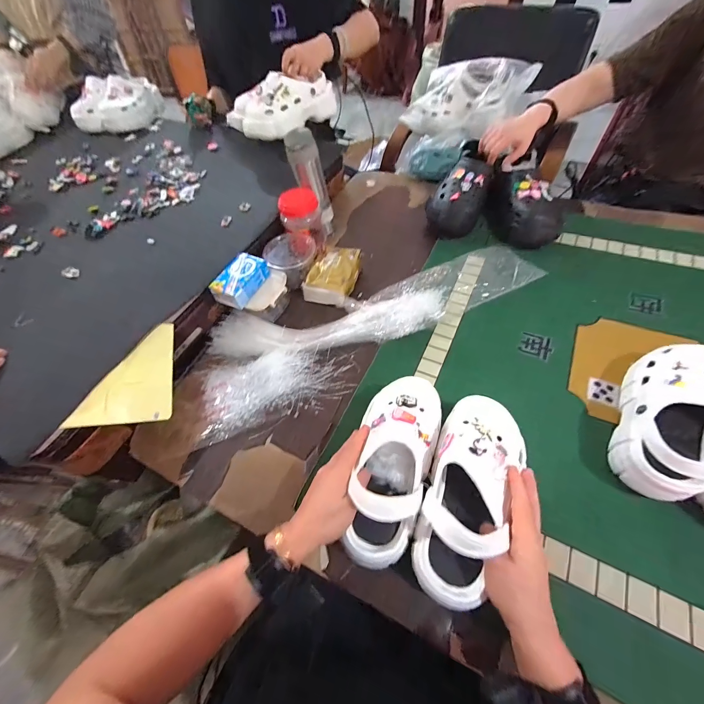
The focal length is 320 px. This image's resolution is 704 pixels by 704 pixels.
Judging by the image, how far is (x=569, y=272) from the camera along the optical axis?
680 mm

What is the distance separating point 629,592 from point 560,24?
4.633 ft

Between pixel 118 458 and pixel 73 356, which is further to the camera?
pixel 73 356

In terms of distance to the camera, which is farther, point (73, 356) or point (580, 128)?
point (580, 128)

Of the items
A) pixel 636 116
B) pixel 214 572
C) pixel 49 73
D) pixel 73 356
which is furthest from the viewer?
pixel 49 73

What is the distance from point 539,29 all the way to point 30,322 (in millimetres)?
1540

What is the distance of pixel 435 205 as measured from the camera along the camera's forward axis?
0.760 meters

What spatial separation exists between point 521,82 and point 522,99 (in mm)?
44

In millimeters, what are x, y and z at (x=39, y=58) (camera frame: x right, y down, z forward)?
(-1036, -976, 1066)

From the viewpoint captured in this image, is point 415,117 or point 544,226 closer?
point 544,226

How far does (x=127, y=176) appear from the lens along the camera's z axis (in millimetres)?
887

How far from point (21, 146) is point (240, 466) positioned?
1.312 metres

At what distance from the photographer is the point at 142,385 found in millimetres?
534

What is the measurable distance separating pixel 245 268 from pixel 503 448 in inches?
21.62

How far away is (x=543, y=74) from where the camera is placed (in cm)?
104.8

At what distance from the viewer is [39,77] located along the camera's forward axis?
1.084 meters

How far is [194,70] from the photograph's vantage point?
1735 millimetres

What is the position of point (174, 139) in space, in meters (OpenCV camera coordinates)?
(-0.546, -0.653, 0.988)

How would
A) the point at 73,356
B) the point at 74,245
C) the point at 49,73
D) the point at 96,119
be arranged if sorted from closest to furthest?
the point at 73,356, the point at 74,245, the point at 96,119, the point at 49,73

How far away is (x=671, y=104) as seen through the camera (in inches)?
30.88

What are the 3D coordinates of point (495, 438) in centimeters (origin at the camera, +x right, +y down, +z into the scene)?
(18.4, 11.0, 41.0)

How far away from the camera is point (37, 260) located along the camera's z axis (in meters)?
0.710

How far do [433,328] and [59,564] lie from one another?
2.642 ft
